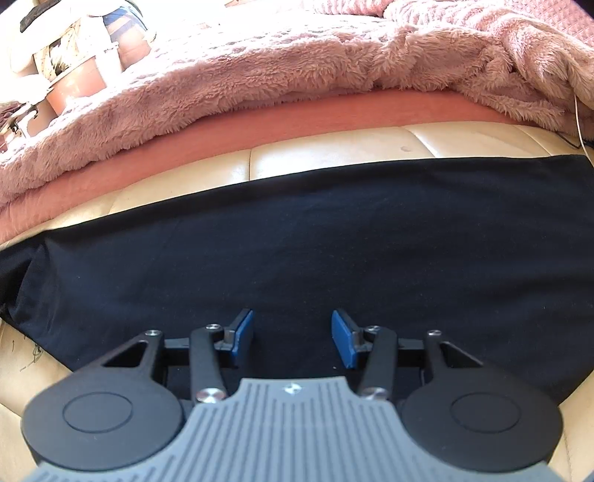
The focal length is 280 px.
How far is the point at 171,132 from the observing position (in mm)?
356

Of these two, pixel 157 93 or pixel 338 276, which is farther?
pixel 157 93

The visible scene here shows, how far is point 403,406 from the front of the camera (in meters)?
0.050

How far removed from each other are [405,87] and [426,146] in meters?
0.151

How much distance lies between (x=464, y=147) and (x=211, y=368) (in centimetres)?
32.1

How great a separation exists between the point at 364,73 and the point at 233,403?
411mm

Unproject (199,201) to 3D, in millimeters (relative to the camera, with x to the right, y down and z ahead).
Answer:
(-75, -38, 207)

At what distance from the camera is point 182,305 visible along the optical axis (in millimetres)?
161

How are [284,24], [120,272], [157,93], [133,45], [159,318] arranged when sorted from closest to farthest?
[159,318] → [120,272] → [157,93] → [284,24] → [133,45]

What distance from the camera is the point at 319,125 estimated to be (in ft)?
1.058

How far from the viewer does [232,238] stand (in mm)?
184

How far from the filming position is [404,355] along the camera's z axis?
8.4 cm

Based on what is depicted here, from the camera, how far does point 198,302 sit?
0.526ft

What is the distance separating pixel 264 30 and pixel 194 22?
1.222m

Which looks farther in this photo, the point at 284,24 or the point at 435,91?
the point at 284,24

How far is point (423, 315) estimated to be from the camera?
5.16 inches

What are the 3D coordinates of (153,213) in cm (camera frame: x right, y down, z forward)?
(-12.1, -3.1, 21.2)

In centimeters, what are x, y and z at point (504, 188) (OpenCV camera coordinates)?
(15.9, -4.6, 16.2)

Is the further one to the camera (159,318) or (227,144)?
(227,144)

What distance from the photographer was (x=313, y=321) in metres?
0.141

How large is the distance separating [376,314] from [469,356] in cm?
6.9

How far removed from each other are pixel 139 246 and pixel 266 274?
11.6 cm

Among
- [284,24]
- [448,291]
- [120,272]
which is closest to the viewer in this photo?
[448,291]
